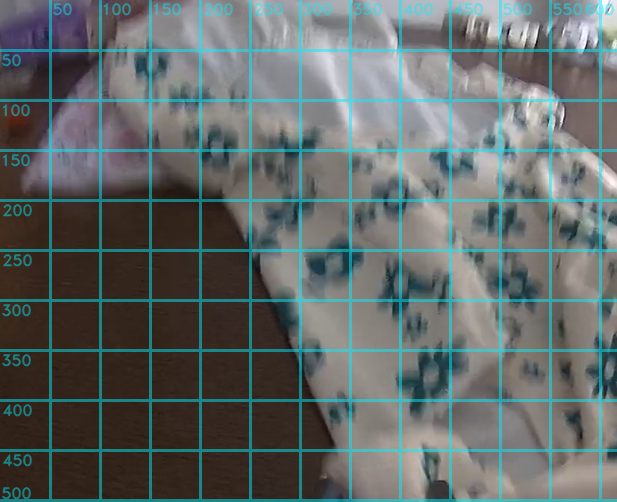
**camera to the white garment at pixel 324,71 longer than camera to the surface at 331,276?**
yes

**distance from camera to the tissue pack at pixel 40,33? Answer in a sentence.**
The tissue pack at pixel 40,33 has a depth from the camera of 24.6 in.

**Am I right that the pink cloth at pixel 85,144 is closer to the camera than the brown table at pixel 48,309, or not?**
no

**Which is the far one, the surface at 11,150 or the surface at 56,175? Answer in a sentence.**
Measured from the camera, the farther of the surface at 11,150 and the surface at 56,175 is the surface at 11,150.

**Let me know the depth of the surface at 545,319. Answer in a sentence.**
From the look of it, the surface at 545,319 is 10.1 in from the camera.

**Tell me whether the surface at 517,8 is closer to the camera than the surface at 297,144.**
no

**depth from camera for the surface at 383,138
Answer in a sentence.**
The distance from the camera to the surface at 383,138 is 14.3 in.

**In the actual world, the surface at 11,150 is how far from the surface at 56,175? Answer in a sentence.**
The surface at 11,150 and the surface at 56,175 sit about 6.0 in from each other.

